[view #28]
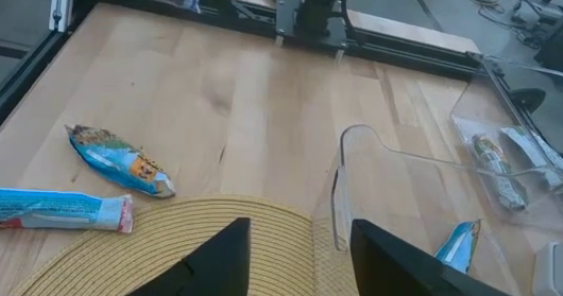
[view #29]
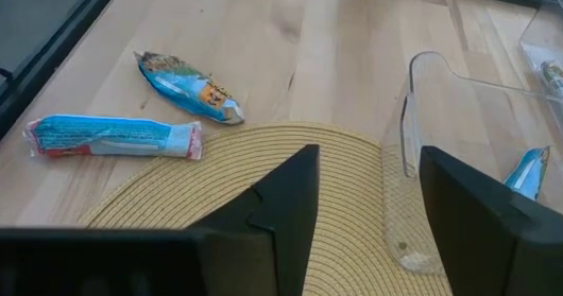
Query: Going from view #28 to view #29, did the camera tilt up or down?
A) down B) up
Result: A
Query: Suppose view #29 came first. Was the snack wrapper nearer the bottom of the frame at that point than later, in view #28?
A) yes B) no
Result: B
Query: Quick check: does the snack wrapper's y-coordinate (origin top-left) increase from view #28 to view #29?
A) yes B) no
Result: B
